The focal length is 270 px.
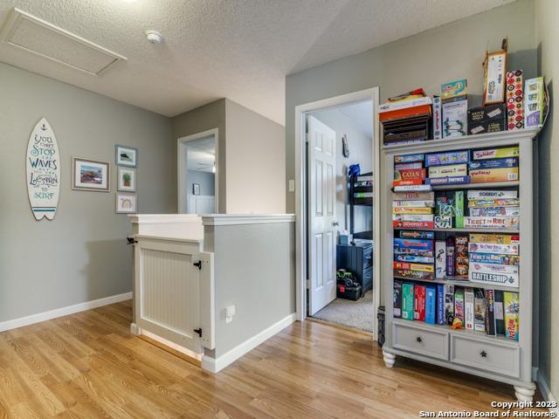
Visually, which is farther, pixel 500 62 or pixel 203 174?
pixel 203 174

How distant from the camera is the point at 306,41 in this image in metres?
2.22

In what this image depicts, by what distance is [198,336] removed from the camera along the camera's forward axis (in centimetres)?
189

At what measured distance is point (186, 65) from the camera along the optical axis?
259 centimetres

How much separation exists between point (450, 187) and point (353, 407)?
1.41 meters

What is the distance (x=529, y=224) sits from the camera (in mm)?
1489

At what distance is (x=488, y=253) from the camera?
161 cm

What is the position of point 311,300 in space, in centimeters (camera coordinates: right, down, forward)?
(32, 93, 279)

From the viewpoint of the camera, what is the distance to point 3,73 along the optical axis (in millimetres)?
2506

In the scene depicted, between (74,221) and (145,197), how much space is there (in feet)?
2.84

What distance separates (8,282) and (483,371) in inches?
149

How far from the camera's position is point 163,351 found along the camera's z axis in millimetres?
2107

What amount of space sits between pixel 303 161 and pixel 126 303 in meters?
2.69

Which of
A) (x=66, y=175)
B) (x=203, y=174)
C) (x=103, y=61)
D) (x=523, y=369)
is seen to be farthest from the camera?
(x=203, y=174)

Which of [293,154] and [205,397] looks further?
[293,154]

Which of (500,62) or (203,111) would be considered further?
(203,111)

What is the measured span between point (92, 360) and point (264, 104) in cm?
311

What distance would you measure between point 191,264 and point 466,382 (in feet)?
6.29

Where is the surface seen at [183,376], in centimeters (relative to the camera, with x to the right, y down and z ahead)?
(-62, 108, 178)

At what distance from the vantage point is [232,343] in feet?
6.47

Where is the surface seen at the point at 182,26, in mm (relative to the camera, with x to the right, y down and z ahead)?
(-719, -1352, 2025)

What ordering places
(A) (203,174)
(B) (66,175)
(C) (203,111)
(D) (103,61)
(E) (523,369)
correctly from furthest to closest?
(A) (203,174)
(C) (203,111)
(B) (66,175)
(D) (103,61)
(E) (523,369)

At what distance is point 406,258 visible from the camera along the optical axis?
6.07ft
